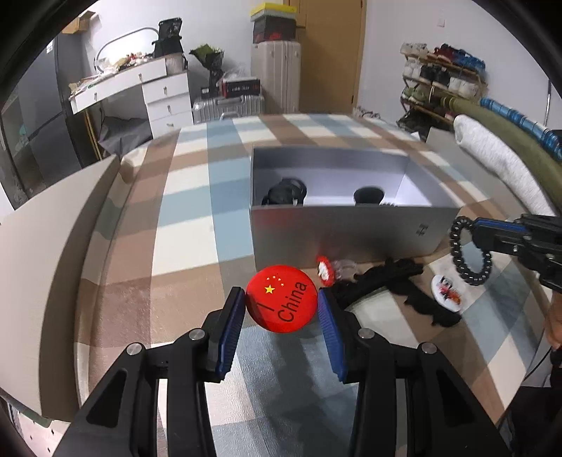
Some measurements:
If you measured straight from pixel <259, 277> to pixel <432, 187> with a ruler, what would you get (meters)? 0.191 m or so.
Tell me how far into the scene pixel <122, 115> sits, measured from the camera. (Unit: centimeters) It's 133.7 cm away.
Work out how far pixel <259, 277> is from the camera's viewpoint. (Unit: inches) It's about 5.0 in away.
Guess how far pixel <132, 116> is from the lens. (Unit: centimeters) Its depth is about 139.0 cm.
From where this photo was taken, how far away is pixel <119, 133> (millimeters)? I'd estimate 1235 mm.
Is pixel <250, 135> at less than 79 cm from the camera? Yes
